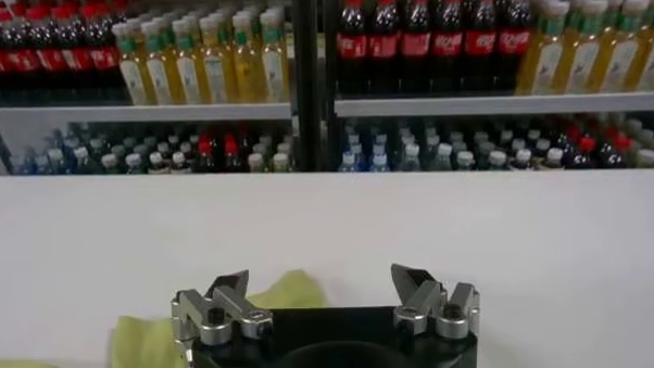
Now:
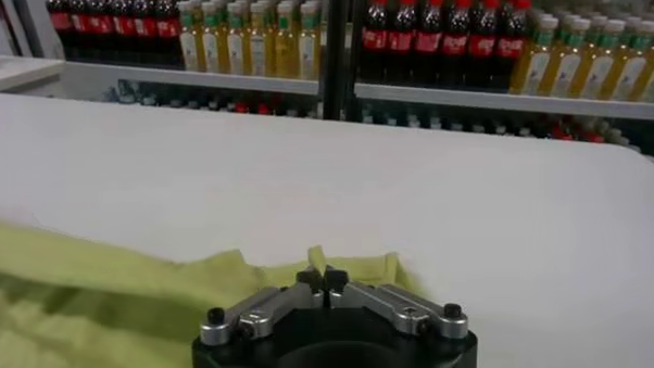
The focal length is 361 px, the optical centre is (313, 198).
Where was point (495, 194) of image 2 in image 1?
[593, 293]
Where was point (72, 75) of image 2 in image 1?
[1, 122]
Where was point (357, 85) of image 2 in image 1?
[338, 102]
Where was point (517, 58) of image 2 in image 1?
[524, 52]
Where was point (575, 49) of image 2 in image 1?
[591, 36]
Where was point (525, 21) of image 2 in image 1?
[529, 8]
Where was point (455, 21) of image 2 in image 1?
[447, 16]
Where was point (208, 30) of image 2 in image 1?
[152, 56]
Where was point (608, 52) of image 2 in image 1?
[631, 36]
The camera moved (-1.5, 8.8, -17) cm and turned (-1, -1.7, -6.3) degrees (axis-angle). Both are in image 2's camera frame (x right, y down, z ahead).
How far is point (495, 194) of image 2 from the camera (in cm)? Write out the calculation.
In image 1: (593, 293)
Lens distortion: small
With the camera's turn undone = (593, 293) rotated by (1, 1.7, 6.3) degrees = (597, 320)
Shift in y = 320 - 194 = 126 px
Pixels from centre = 320 - 198 = 122 px
Depth = (focal length * move down - pixels from centre * move ahead) / shift = (361 * 8.8 - 122 * (-17)) / 126 = (3176.8 - (-2074)) / 126 = 5250.8 / 126 = 41.7 cm
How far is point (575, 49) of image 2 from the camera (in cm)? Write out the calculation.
In image 1: (591, 36)
Lens distortion: small
With the camera's turn undone = (591, 36) rotated by (1, 1.7, 6.3) degrees = (628, 57)
Shift in x = 628 - 575 = 53 px
Pixels from centre = 628 - 313 = 315 px
Depth = (focal length * move right - pixels from centre * move ahead) / shift = (361 * (-1.5) - 315 * (-17)) / 53 = (-541.5 - (-5355)) / 53 = 4813.5 / 53 = 90.8 cm
